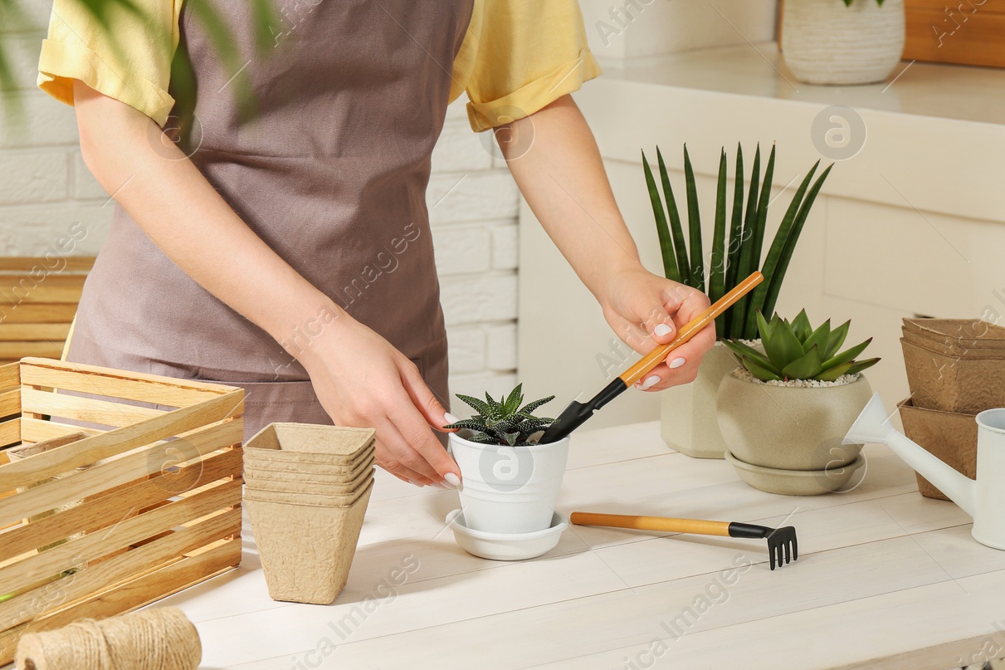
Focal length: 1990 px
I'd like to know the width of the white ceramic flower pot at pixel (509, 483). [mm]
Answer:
Around 78 millimetres across.
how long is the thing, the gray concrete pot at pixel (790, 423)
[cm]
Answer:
Probably 11.1 centimetres.
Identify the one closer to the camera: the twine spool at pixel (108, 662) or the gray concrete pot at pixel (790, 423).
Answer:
The twine spool is in front.
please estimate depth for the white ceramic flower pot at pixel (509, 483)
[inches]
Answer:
Maybe 60.0 inches.
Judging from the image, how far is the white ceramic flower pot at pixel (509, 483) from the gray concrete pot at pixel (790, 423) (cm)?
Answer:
Around 29.5 centimetres.
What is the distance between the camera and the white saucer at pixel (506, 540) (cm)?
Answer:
152.9 centimetres.
